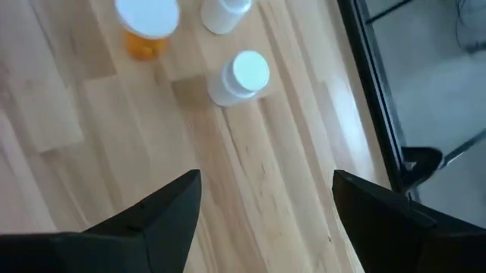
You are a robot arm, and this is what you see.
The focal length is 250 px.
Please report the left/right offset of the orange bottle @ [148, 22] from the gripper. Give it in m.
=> left 0.085
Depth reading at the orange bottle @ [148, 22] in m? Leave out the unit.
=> 0.183
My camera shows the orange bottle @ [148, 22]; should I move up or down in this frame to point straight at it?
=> up
